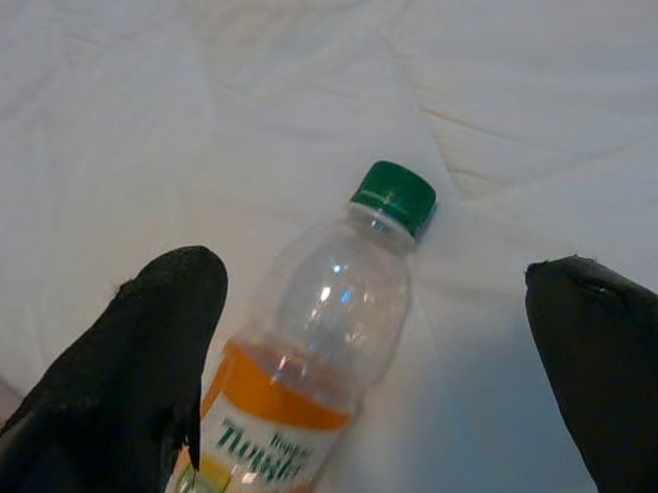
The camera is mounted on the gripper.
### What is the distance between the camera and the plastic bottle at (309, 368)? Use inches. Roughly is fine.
7 inches

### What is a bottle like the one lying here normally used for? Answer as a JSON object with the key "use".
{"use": "holding a drink"}

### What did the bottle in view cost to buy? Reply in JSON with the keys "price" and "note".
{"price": null, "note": "The photo doesn't show what the bottle cost, so I can't tell."}

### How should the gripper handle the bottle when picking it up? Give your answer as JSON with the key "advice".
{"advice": "Close gently around the body of the bottle, since thin plastic can dent if squeezed hard, and lift it slowly."}

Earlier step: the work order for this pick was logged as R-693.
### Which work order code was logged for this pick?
Work order R-693

